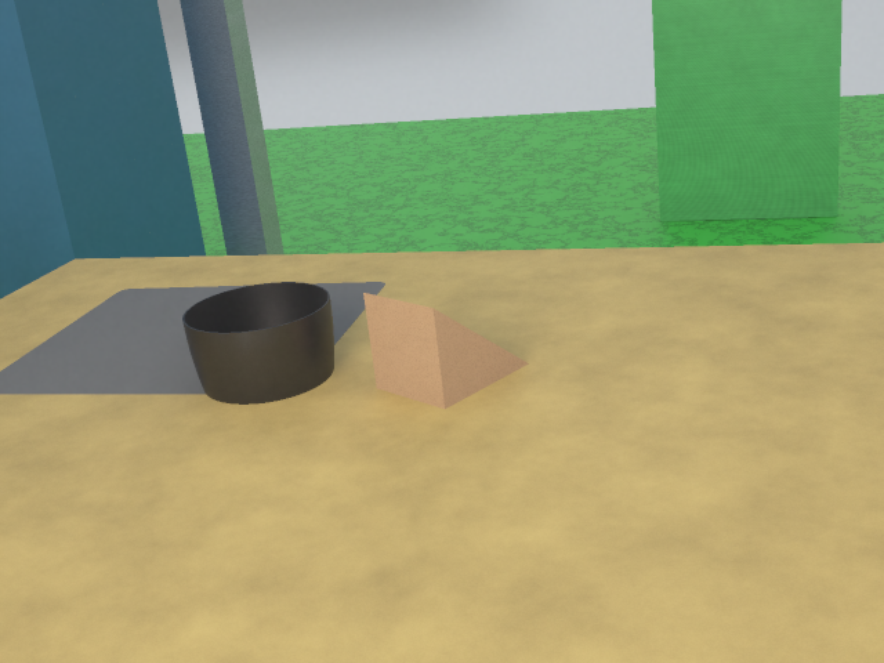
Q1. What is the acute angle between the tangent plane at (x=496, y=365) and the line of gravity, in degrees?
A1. 0 degrees

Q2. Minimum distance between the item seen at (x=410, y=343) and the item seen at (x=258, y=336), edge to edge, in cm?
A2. 3.9 centimeters

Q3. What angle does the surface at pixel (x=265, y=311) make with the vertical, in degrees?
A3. 4 degrees

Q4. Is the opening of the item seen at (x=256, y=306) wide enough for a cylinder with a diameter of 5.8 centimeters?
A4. yep

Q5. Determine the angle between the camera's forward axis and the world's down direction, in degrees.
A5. 69 degrees

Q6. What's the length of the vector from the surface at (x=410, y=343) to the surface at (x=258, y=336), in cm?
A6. 10.5 centimeters

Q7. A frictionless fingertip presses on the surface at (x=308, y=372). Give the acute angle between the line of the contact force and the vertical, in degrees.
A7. 82 degrees

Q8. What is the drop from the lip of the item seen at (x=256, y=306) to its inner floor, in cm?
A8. 5.3 centimeters

